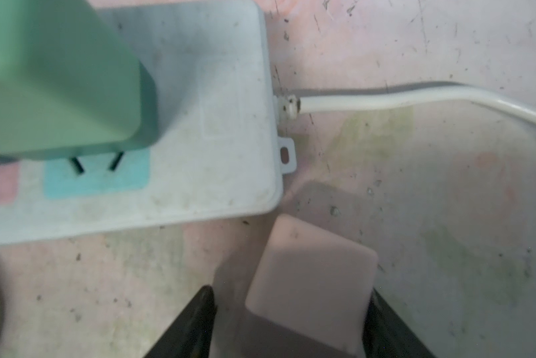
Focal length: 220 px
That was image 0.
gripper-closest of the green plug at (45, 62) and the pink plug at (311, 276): The pink plug.
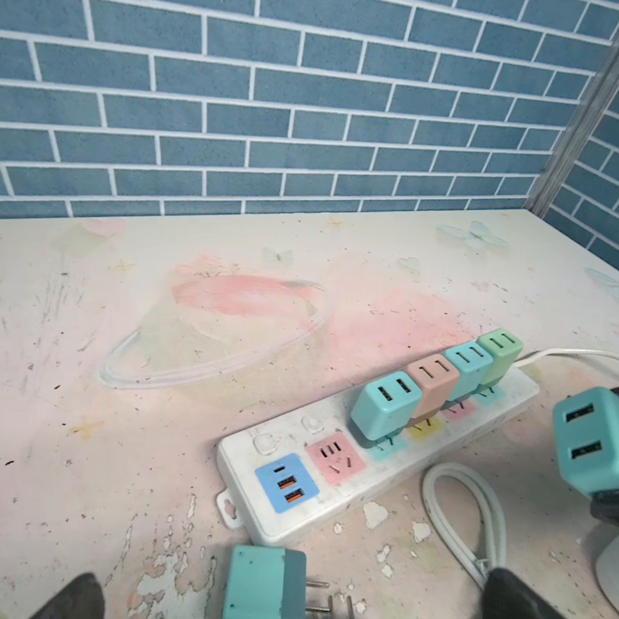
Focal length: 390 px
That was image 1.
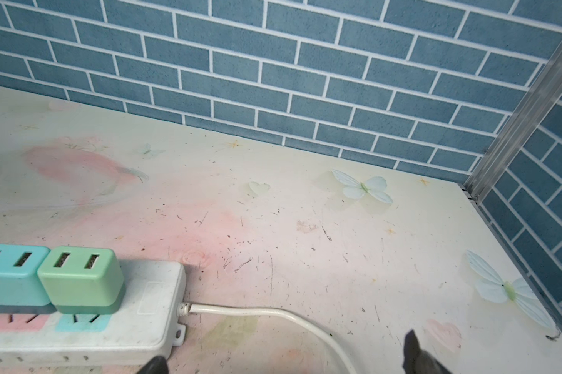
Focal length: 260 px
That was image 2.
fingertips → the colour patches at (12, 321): 223 mm.
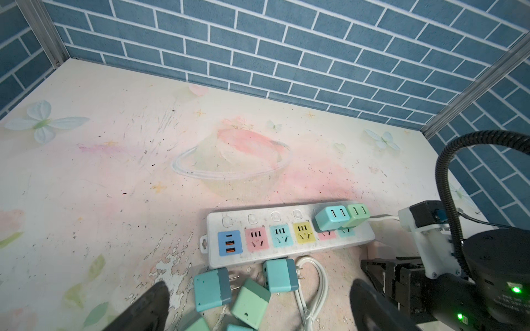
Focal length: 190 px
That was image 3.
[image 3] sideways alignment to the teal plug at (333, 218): Right by 122 mm.
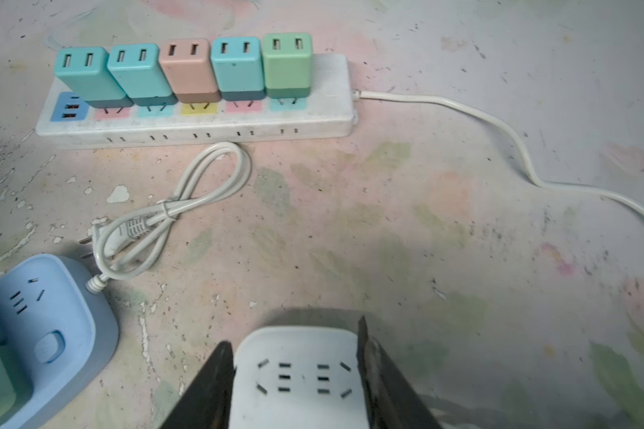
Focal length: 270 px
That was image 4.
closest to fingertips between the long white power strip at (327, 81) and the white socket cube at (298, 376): The white socket cube.
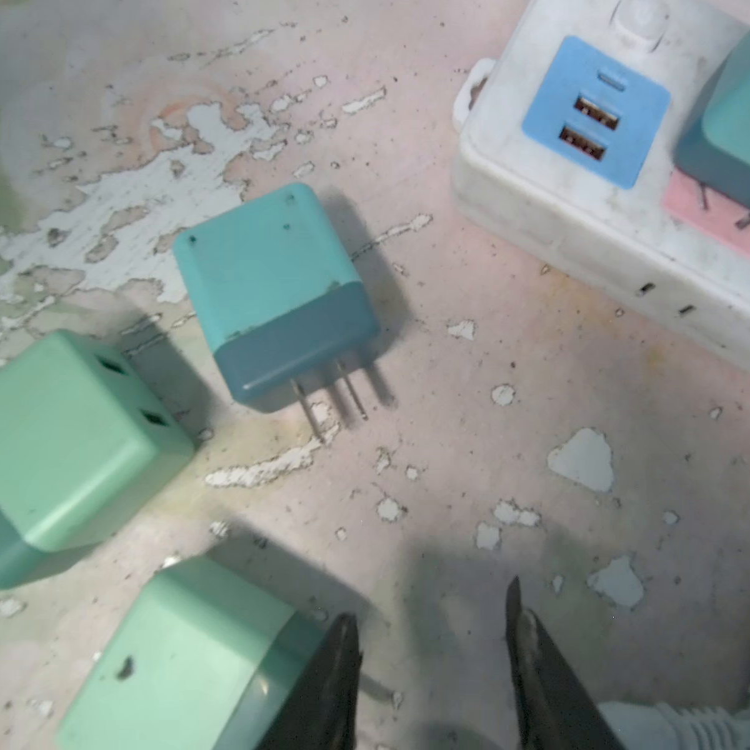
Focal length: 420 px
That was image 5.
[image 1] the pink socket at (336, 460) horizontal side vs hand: Right.
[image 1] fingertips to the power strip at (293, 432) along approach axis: 184 mm.
